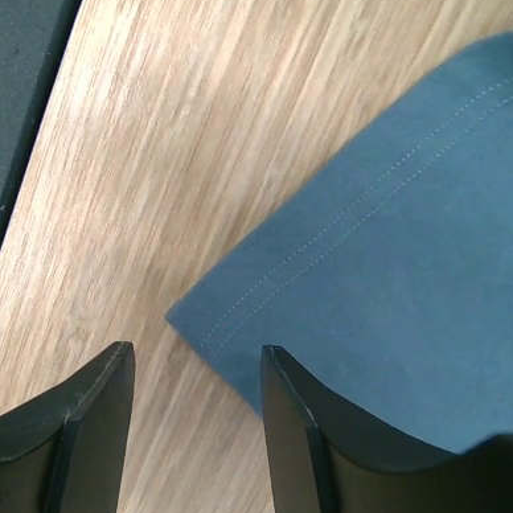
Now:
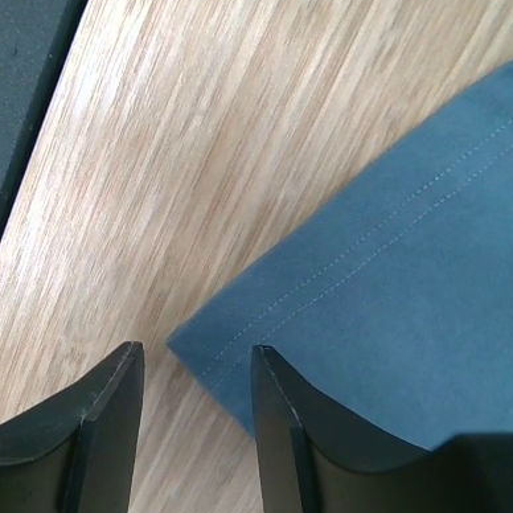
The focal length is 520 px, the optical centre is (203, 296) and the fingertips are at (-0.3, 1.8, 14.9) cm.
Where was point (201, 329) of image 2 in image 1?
[197, 303]
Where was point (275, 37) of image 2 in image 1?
[255, 30]
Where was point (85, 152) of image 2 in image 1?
[83, 142]
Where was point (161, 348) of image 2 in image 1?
[161, 323]
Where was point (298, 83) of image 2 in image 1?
[277, 72]
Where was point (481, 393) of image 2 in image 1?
[460, 354]
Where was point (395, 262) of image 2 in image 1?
[374, 234]
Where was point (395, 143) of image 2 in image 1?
[369, 123]
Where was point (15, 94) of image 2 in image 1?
[17, 90]
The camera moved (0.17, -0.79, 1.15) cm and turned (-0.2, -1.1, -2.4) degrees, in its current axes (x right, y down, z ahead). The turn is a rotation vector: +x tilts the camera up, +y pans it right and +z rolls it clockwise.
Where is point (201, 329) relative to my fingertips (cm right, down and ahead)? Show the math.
In image 1: (197, 303)
Lens distortion: small
With the camera's turn undone = (197, 303) rotated by (0.2, 1.1, 2.4) degrees = (207, 301)
Shift in y = 301 - 329 = -28 px
Pixels from centre = 301 - 296 = 5 px
Depth = (focal length · move down - pixels from centre · move ahead) / shift = (520 · (-0.79) - 5 · 1.15) / (-28) = (-410.8 - 5.75) / (-28) = -416.55 / (-28) = 14.9 cm
Right of the camera = (x - centre x) · depth / focal length = (201 - 203) · 14.9 / 520 = -0.1 cm
Down from the camera = (y - centre y) · depth / focal length = (329 - 296) · 14.9 / 520 = 0.9 cm
Offset = (right, down, depth) - fingertips = (-0.1, 0.9, 14.9) - (-0.3, 1.8, 14.9) = (0.2, -0.9, 0.0) cm
Is that point where the fingertips would close? maybe
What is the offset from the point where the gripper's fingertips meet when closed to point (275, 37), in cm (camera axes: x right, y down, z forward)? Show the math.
In image 1: (255, 30)
Lens distortion: small
With the camera's turn undone = (255, 30) rotated by (0.2, 1.1, 2.4) degrees = (276, 30)
Shift in y = 30 - 37 = -7 px, too small to triangulate
Estimated depth ≈ 13.4 cm
Right of the camera = (x - centre x) · depth / focal length = (275 - 203) · 13.4 / 520 = 1.9 cm
Down from the camera = (y - centre y) · depth / focal length = (37 - 296) · 13.4 / 520 = -6.7 cm
Offset = (right, down, depth) - fingertips = (1.9, -6.7, 13.4) - (-0.3, 1.8, 14.9) = (2.2, -8.5, -1.5) cm
Is that point where the fingertips would close? no
